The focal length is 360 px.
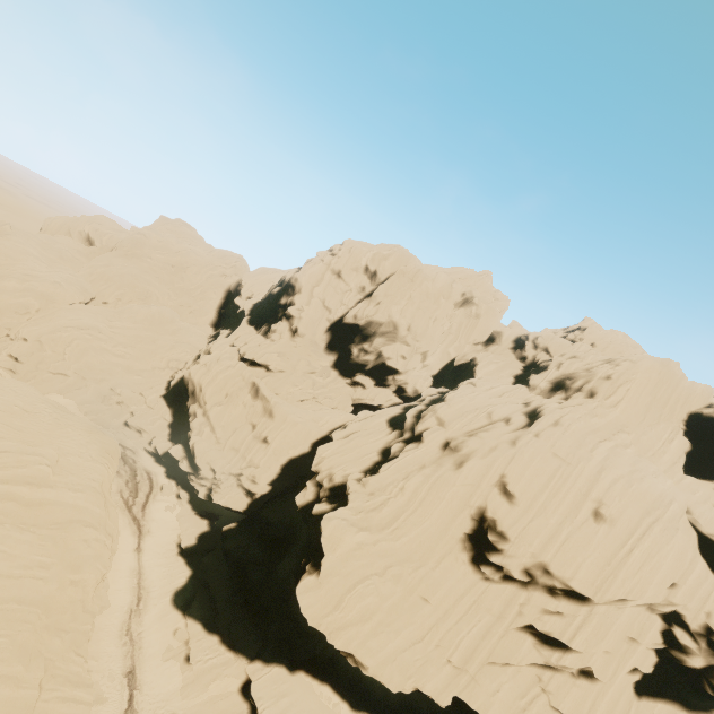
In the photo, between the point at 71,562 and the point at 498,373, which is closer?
the point at 71,562

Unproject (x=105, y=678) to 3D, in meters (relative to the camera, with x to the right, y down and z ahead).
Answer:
(-19.92, 25.44, 28.64)

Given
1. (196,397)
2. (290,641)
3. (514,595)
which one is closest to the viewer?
(514,595)

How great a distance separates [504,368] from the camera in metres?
45.7

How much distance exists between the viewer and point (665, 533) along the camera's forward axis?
2374 cm

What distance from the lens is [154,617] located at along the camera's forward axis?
111ft

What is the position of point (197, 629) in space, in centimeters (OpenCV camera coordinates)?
(-1475, 2513, 3335)

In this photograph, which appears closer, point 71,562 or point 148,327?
point 71,562

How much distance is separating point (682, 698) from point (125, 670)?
42.9 m

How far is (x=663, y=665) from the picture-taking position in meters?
26.1

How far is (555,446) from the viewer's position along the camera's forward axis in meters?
27.5

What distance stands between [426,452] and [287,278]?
2863 centimetres

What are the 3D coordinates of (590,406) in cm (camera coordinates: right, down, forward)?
(2012, 423, 3129)

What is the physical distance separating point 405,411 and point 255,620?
83.6 feet

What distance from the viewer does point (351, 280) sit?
44279 mm

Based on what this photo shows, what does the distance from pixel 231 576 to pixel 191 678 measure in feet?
27.5

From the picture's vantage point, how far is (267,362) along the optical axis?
1748 inches

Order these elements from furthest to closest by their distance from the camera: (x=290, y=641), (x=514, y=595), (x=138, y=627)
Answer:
(x=138, y=627) > (x=290, y=641) > (x=514, y=595)

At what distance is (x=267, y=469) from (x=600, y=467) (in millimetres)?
30859

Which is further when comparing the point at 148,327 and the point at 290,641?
the point at 148,327

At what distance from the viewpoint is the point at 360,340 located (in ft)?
154

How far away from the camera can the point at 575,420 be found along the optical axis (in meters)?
29.2

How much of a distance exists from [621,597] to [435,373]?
35363mm
